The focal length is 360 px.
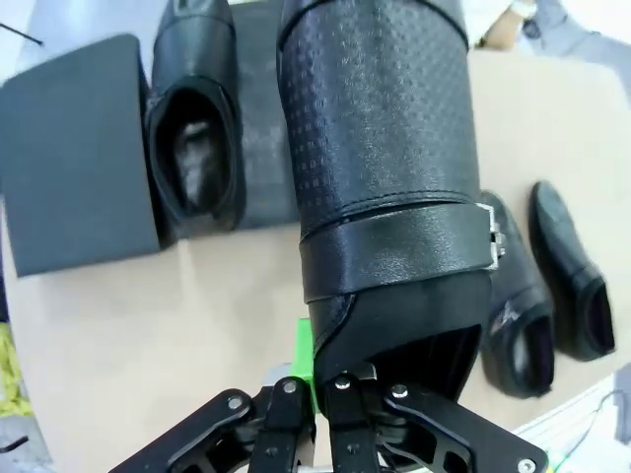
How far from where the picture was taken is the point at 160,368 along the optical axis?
1.312 feet

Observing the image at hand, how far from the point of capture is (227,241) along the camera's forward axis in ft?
1.383

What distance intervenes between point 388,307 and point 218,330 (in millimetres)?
355

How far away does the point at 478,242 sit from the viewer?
9.8 centimetres

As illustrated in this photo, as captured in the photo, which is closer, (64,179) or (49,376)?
(64,179)

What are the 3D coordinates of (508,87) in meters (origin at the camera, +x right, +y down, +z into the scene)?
(0.306, -0.247, 0.479)

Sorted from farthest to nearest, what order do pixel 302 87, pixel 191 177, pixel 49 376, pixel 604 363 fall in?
pixel 604 363, pixel 49 376, pixel 191 177, pixel 302 87

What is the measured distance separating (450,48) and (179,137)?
0.275 metres

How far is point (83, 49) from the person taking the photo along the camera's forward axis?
0.304 meters

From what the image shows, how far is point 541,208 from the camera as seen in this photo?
43.4 centimetres

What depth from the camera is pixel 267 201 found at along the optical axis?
0.359m

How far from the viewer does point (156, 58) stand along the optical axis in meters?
0.284

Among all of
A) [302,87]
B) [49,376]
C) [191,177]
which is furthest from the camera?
[49,376]

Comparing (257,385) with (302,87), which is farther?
(257,385)

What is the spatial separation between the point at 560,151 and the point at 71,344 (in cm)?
78.9

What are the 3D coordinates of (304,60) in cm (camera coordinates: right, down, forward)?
(-0.4, -5.9, 10.6)

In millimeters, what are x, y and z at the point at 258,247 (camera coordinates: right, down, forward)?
(-69, 7, 425)

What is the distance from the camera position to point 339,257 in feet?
0.331

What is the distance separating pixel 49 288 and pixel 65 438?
0.731 ft

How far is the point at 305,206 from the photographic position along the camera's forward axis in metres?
0.113

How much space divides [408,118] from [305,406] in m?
0.090

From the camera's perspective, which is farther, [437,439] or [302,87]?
[302,87]

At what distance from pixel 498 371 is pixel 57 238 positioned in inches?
21.83
